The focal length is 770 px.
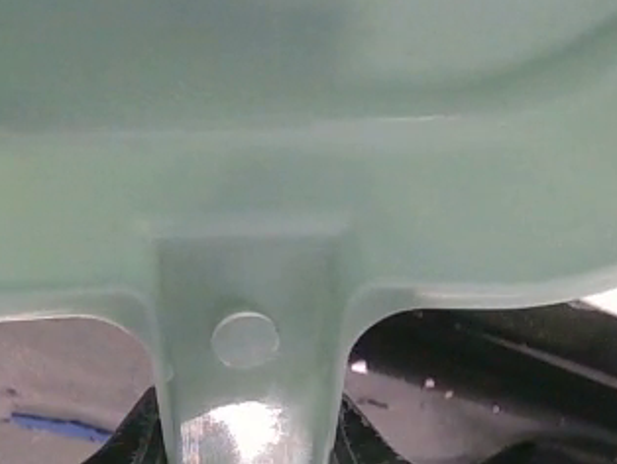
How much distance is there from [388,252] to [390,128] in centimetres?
2.2

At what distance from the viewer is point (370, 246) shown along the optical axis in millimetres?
107

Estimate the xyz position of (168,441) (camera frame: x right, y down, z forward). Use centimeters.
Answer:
(-2.0, 3.0, 10.7)

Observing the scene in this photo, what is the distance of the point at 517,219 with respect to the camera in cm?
11.1

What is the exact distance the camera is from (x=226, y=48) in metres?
0.111

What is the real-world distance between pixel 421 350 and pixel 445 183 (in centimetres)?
8.4

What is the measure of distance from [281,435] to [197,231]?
33 mm

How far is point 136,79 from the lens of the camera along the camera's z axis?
0.111 metres

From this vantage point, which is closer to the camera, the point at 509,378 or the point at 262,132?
the point at 262,132

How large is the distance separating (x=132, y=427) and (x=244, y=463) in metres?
0.018

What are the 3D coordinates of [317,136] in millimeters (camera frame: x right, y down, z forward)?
(1, -14, 117)

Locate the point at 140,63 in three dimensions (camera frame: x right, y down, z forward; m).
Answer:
(-0.024, -0.024, 0.110)

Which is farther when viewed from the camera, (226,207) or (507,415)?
(507,415)

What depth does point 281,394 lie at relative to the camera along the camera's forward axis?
0.109 meters

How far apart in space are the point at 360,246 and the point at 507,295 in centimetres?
2.1

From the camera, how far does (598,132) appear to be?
11.4cm

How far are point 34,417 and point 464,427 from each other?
11.5 cm

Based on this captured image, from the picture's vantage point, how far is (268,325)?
0.342ft

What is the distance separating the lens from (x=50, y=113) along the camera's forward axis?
0.111 m

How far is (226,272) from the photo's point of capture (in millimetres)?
103

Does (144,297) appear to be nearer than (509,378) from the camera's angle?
Yes
